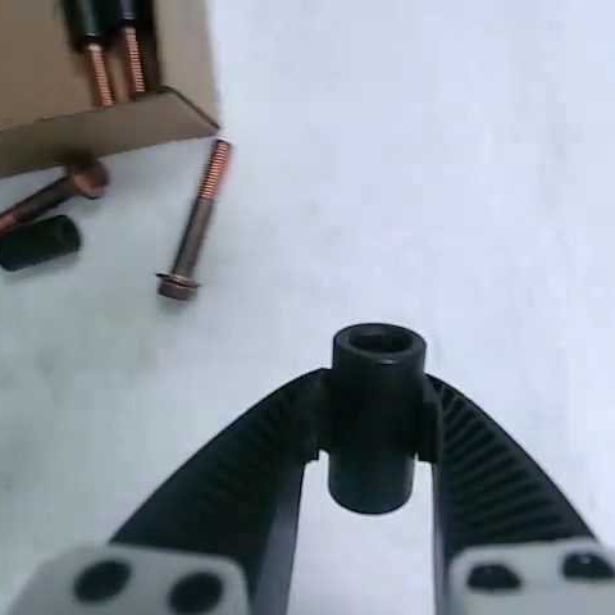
Is the held sleeve small enough across to fit a 10 mm opening? (yes/no)

No.

Tell me the actual length of the held sleeve. Use a full sentence.

Measured along its longest side, the held sleeve is about 45 mm.

From where this photo was taken, how far away is the held sleeve? Use a full sentence.

The camera is separated from the held sleeve by 124 mm.

